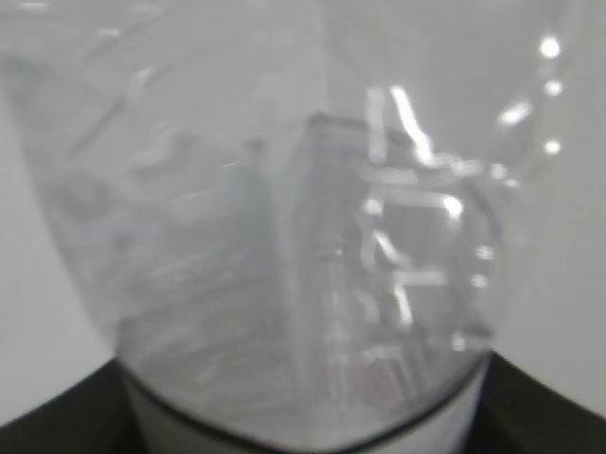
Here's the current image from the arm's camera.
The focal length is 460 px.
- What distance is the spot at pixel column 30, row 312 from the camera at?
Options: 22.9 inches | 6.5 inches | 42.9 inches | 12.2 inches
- 12.2 inches
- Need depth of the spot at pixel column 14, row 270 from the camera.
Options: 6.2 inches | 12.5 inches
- 12.5 inches
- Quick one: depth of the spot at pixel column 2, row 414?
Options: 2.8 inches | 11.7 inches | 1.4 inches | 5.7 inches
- 11.7 inches
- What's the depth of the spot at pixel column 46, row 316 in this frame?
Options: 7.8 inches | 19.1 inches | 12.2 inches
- 12.2 inches
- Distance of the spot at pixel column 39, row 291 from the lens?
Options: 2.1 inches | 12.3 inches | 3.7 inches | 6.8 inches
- 12.3 inches
